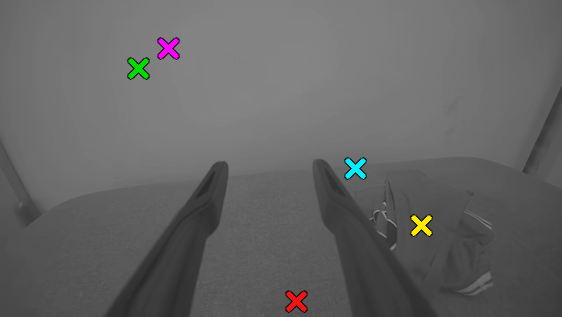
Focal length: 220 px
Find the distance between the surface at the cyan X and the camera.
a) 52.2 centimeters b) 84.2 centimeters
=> a
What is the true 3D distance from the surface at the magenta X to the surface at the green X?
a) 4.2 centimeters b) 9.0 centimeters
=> b
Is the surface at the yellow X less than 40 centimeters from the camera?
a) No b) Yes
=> b
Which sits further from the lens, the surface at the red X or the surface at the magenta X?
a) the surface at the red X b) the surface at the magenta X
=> b
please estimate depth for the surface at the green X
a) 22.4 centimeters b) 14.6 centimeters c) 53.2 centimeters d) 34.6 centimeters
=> c
